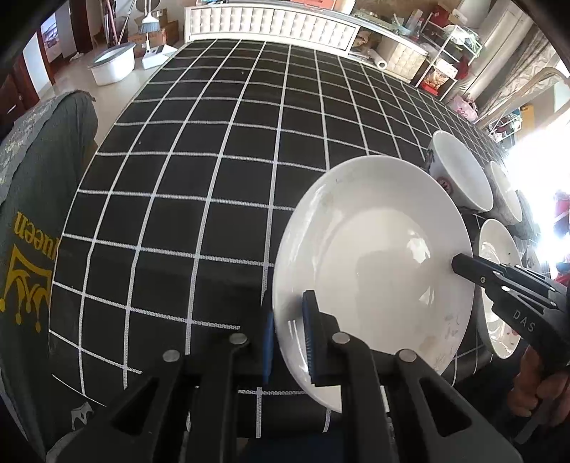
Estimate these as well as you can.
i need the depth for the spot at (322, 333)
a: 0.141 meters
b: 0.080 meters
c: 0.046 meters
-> b
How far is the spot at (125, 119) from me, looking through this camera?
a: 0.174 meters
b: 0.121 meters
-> a
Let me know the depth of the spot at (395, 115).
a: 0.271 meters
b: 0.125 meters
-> a
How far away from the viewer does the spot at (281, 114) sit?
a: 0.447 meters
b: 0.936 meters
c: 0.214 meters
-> c
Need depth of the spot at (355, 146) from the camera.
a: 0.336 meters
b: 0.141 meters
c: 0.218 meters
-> c
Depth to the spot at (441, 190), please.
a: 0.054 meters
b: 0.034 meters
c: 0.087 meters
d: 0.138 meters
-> d
